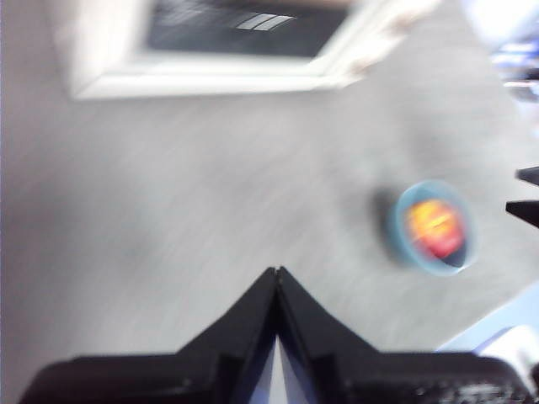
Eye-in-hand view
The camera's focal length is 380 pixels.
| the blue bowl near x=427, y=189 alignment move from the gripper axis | right by 20 cm, down by 9 cm |
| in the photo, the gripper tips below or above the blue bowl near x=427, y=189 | below |
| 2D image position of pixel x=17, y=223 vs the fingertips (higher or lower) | higher |
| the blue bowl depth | 51 cm |
